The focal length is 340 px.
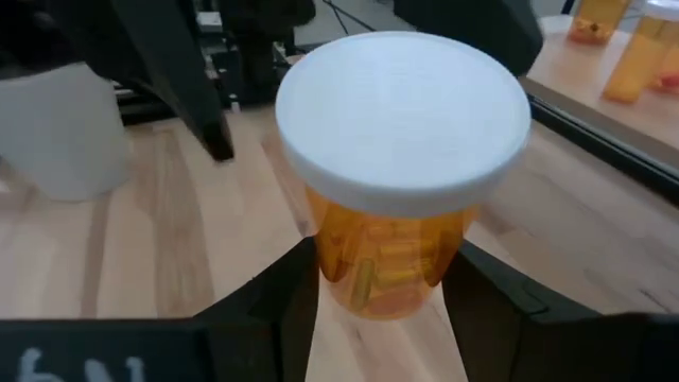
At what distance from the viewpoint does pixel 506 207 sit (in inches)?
14.88

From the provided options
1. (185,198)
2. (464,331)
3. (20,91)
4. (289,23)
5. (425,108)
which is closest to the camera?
(425,108)

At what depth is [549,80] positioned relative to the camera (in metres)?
0.281

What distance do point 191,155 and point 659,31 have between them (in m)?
0.468

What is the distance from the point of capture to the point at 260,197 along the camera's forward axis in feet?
1.267

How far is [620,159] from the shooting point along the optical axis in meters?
0.431

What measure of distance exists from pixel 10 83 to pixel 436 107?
371 millimetres

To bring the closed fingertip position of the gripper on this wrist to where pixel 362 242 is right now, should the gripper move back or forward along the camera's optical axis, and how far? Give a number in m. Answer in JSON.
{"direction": "back", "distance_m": 0.040}

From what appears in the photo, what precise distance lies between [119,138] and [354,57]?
407 millimetres

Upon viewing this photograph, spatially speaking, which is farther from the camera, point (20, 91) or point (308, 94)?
point (20, 91)

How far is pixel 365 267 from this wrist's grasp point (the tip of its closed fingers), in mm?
32

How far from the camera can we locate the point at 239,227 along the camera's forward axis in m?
0.350

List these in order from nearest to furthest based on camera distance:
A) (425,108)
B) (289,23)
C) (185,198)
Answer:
(425,108)
(185,198)
(289,23)

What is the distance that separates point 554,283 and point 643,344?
31.3cm

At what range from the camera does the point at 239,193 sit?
39.0cm

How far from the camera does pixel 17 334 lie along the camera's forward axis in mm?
35

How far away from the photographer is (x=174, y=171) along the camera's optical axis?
42.0 centimetres

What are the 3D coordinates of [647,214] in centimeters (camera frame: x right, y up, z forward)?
(33.7, -2.5, 37.1)

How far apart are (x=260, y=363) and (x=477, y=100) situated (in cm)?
6.0

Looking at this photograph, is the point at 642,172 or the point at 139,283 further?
the point at 642,172

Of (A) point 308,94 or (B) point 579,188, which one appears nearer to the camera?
(A) point 308,94

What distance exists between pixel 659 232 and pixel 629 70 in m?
0.215

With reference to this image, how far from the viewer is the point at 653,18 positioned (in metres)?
0.217

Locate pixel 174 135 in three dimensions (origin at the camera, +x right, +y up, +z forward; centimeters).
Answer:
(-24.0, 8.1, 48.5)

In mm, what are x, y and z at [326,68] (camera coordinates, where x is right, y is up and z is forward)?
(-3, 25, 68)

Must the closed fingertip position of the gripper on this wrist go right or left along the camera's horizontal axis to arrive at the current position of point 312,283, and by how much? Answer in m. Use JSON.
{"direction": "left", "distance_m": 0.019}

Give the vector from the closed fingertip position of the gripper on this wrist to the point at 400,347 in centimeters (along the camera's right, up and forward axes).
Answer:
(3.4, -9.9, 14.7)
